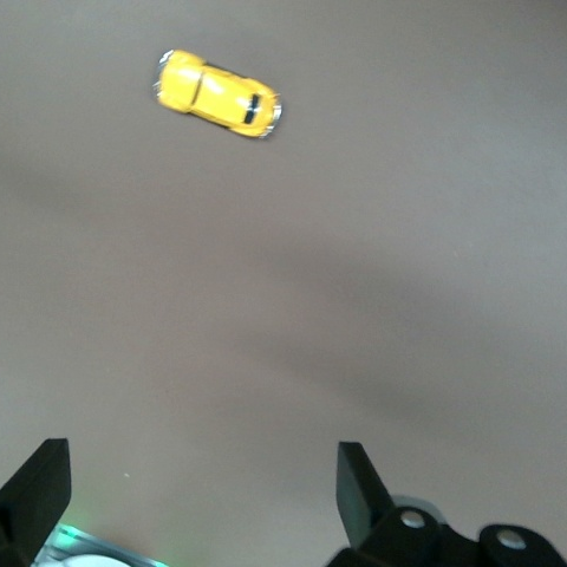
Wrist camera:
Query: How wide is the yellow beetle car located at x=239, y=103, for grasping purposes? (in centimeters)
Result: 4.2
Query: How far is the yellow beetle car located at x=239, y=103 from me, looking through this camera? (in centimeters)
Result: 38.3
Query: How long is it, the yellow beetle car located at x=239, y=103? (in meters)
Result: 0.112
